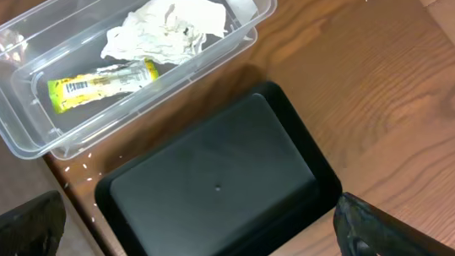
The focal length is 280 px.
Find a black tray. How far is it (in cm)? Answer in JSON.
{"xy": [210, 200], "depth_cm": 37.0}
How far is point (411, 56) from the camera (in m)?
0.43
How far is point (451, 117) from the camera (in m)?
0.42
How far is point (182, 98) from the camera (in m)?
0.38
